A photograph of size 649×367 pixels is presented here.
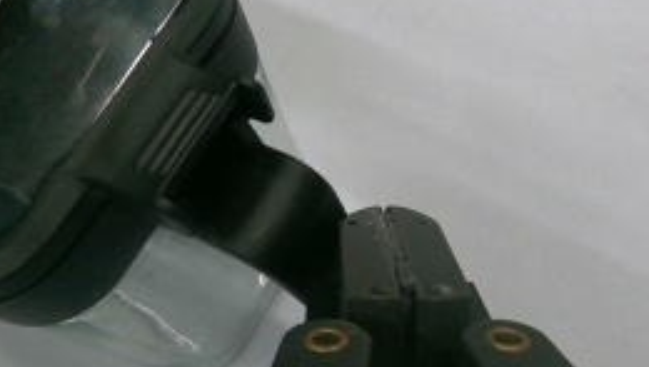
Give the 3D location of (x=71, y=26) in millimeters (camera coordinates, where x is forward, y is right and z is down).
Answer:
(99, -44, -27)

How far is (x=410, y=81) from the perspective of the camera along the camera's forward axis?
0.606 ft

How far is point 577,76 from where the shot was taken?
17.1cm

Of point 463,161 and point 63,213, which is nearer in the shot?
point 63,213

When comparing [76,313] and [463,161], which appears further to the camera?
[463,161]

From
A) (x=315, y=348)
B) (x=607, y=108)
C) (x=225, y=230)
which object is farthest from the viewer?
(x=607, y=108)

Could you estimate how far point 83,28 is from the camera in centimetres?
9.8

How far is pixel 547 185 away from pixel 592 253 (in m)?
0.02

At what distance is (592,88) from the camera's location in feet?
0.55

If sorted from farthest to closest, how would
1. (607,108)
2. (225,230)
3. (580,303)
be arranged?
(607,108), (580,303), (225,230)

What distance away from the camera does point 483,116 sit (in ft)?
0.56

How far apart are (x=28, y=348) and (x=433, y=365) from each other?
0.14m

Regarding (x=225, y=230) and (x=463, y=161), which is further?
(x=463, y=161)

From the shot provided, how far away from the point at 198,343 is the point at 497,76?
126 mm

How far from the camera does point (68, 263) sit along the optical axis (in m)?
0.09

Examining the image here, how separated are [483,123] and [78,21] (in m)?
0.12

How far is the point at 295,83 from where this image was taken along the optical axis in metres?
0.20

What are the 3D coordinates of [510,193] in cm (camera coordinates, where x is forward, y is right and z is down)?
(15.7, 5.5, 0.3)

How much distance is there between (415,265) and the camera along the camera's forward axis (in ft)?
0.27

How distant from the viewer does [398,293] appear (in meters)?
0.07

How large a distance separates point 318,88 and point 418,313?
0.13m

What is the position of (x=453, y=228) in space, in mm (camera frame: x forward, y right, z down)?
(156, 37, 13)

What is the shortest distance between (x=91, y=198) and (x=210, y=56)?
3.1 cm
